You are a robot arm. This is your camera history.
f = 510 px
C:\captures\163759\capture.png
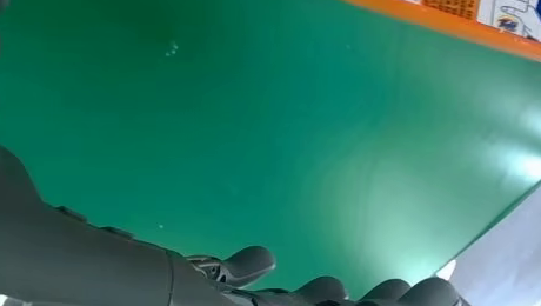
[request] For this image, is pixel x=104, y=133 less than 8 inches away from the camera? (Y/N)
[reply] N
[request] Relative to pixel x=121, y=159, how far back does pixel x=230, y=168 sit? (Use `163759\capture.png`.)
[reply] ~2.4 inches
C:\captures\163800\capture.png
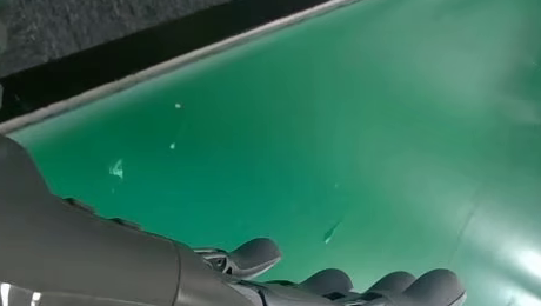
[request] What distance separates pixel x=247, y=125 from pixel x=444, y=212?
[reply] ~8.5 inches
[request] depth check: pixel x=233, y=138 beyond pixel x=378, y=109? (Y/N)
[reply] N
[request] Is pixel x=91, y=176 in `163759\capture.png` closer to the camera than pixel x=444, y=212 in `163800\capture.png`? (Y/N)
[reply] Y
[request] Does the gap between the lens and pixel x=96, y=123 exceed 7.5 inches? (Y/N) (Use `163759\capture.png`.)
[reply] Y
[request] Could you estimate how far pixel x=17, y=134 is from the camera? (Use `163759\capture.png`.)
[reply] ~12.1 inches
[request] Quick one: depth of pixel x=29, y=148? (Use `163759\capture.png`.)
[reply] ~12.4 inches
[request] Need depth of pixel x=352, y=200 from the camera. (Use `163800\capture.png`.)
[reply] ~13.0 inches
